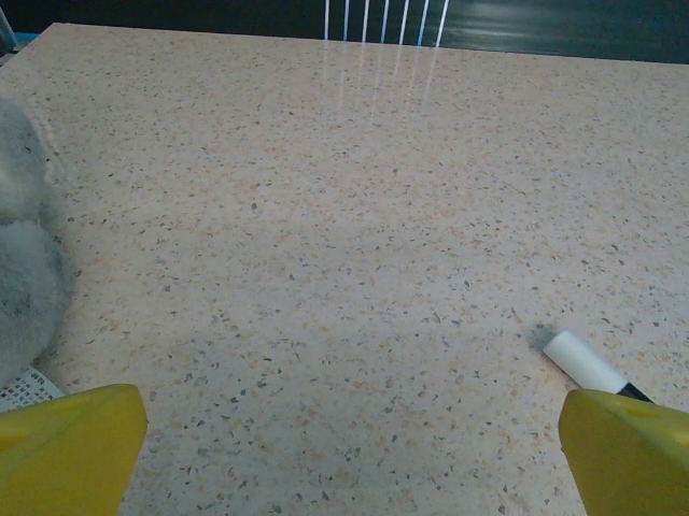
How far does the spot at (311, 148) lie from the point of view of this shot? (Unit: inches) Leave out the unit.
11.2
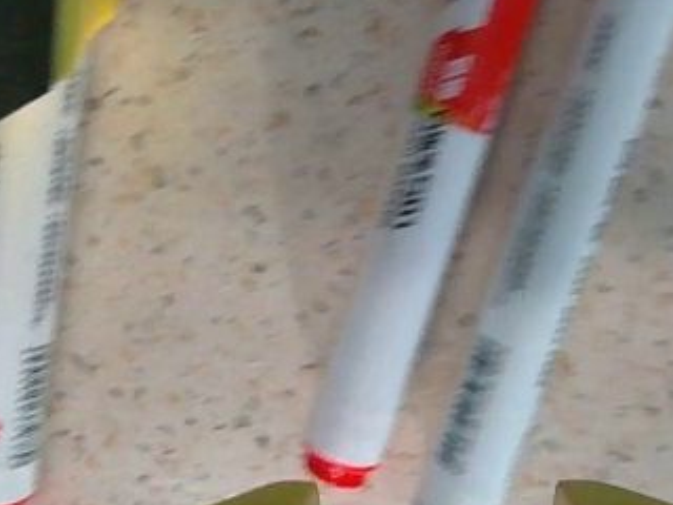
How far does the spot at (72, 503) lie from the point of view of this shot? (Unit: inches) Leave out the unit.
7.3
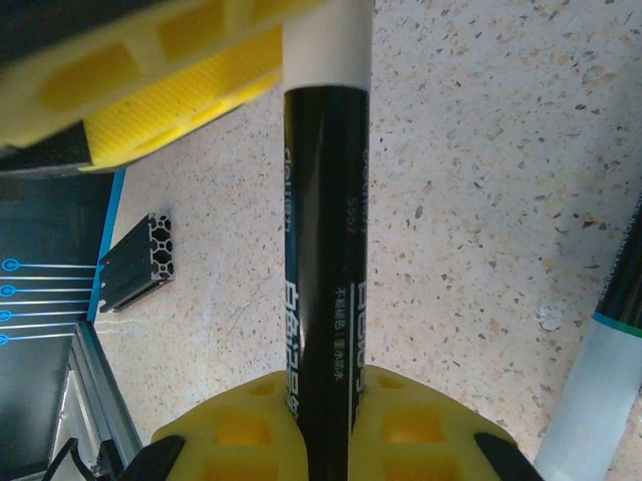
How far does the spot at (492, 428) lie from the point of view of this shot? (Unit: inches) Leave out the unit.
2.5
